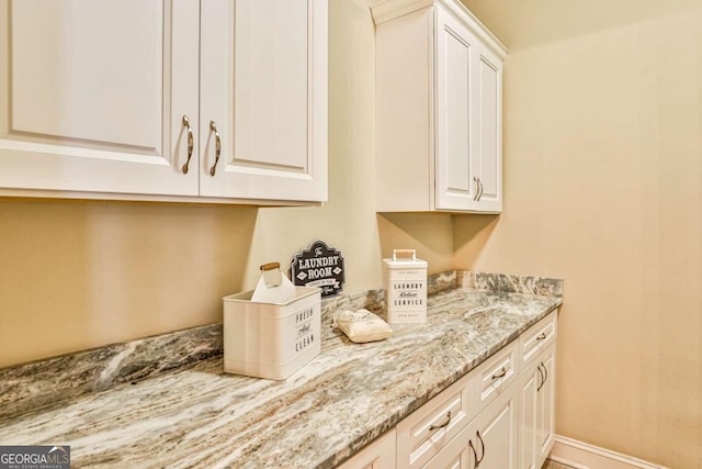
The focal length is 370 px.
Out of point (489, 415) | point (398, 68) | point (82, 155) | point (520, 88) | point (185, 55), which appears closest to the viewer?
point (82, 155)

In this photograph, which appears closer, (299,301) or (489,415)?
(299,301)

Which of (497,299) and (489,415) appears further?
(497,299)

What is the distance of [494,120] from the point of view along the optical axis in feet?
6.77

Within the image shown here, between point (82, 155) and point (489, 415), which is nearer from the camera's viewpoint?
point (82, 155)

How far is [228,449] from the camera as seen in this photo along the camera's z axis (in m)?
0.69

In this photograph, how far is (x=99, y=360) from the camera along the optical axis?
0.91 meters

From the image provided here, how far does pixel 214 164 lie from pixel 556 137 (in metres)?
1.91

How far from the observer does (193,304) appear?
3.67 feet

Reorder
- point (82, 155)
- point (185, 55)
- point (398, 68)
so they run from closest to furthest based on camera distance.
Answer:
point (82, 155)
point (185, 55)
point (398, 68)

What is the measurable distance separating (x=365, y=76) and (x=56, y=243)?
137 centimetres

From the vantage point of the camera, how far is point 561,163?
2.02 m

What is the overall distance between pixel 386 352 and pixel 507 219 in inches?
53.9

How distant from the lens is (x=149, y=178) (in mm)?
715

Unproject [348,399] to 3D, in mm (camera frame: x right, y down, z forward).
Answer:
(-6, 389, 881)

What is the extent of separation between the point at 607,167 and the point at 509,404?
129 cm

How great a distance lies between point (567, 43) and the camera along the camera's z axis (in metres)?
2.00

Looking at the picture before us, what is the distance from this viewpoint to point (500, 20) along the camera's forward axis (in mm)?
2199

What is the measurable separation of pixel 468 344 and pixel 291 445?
0.78 meters

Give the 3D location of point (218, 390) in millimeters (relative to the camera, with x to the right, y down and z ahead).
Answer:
(-332, 391, 935)

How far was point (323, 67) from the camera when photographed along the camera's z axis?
1.09 m

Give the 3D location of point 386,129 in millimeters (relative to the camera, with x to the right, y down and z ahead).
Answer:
(169, -498, 1761)

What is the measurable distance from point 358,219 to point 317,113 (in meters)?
0.70
